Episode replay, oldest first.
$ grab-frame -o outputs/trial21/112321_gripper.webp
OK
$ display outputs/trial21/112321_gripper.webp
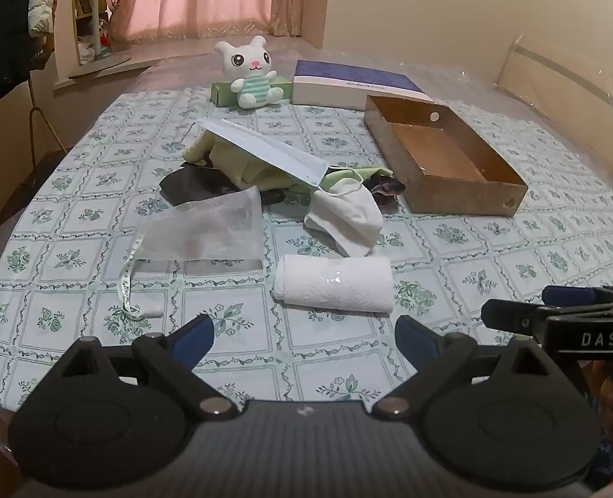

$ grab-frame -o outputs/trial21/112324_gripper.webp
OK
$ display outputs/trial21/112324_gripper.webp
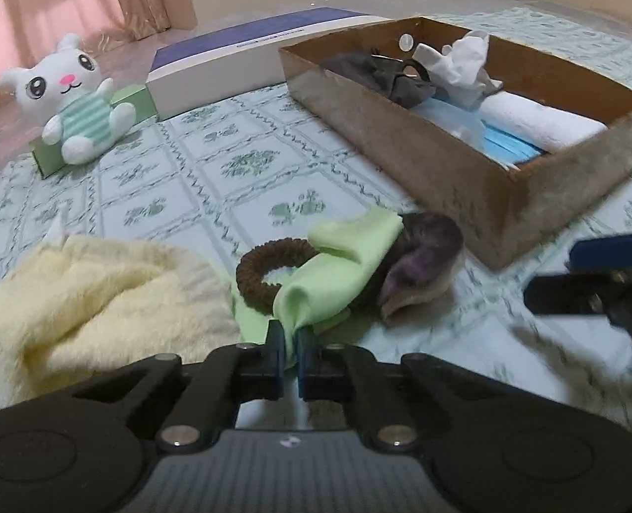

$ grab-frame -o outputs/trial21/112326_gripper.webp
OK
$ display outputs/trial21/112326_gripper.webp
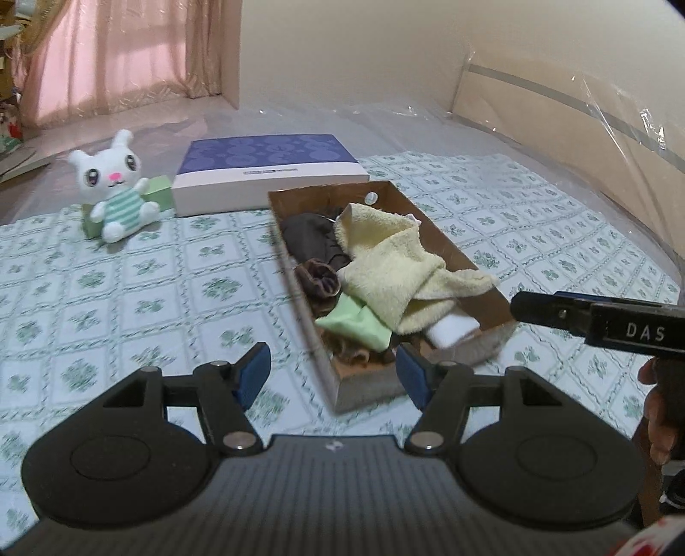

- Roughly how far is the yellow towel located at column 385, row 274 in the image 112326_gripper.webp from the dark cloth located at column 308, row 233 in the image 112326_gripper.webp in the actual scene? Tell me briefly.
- Around 13.7 cm.
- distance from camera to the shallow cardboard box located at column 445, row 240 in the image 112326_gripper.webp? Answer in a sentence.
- It's 41.5 cm away.
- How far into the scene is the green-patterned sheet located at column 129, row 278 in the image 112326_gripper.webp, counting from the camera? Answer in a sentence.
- That's 38.9 cm.
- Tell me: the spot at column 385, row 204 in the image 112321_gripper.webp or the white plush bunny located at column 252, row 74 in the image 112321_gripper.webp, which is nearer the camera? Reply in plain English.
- Should be the spot at column 385, row 204 in the image 112321_gripper.webp.
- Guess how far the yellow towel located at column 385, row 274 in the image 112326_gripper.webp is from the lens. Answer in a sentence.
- The depth is 34.5 cm.
